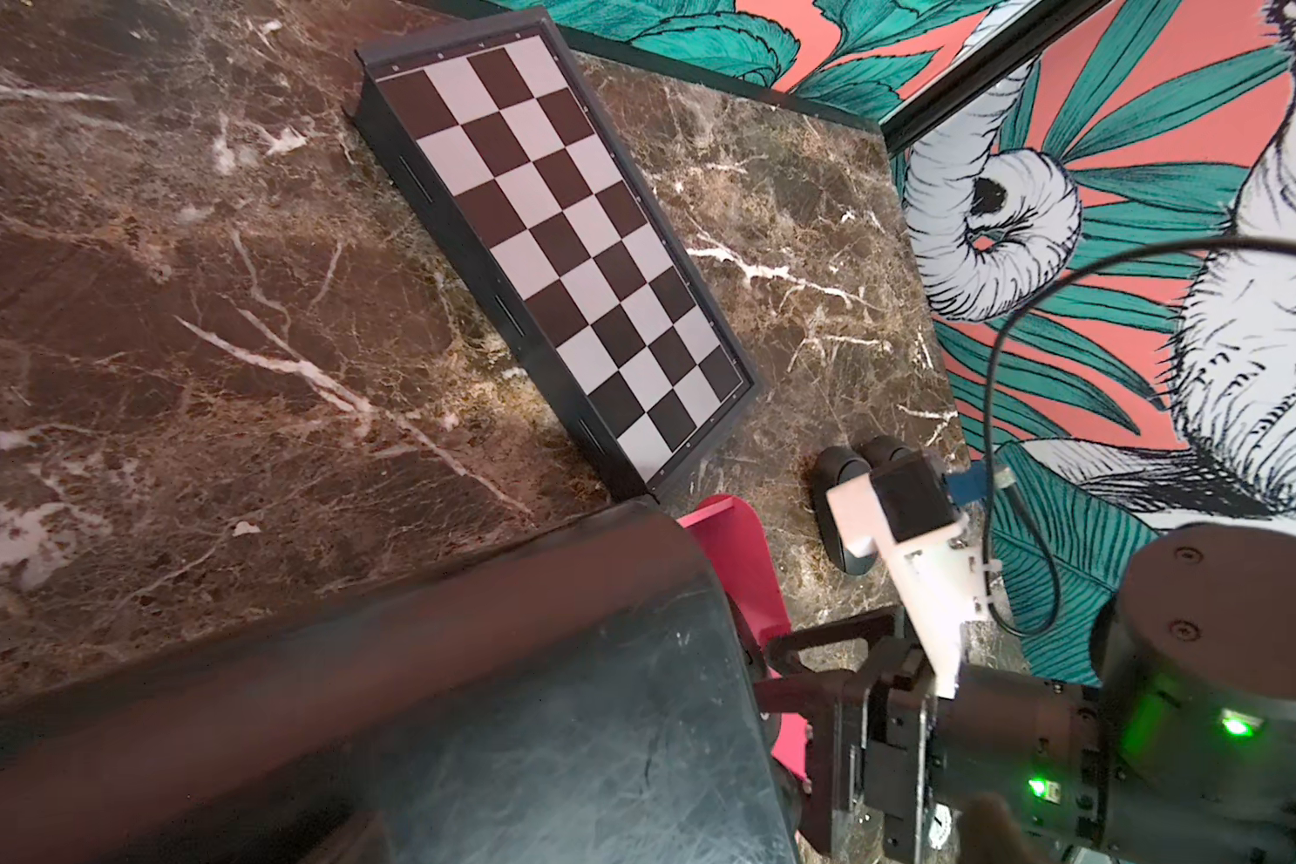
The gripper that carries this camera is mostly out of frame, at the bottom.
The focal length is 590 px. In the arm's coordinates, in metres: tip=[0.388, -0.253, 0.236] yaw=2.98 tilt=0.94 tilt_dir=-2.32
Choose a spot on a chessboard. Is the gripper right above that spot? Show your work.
Chessboard: at (480, 118)
Spot straight below the gripper: (577, 805)
Gap right in the picture ≈ 0.004 m
Gap up in the picture ≈ 0.284 m
Picture right, in the arm's axes = (cos(yaw), sin(yaw)) = (cos(2.98), sin(2.98)) = (-0.987, 0.161)
Picture up, in the arm's axes = (-sin(yaw), cos(yaw)) = (-0.161, -0.987)
Move = gap right * picture right + gap up * picture up = 0.004 * (-0.987, 0.161) + 0.284 * (-0.161, -0.987) = (-0.050, -0.280) m
New position = tip + move = (0.388, -0.253) + (-0.050, -0.280) = (0.338, -0.533) m
Distance to move = sqrt((-0.050)^2 + (-0.280)^2) = 0.284 m
Lined up (within 0.02 m)? 0.284 >= 0.02, so no
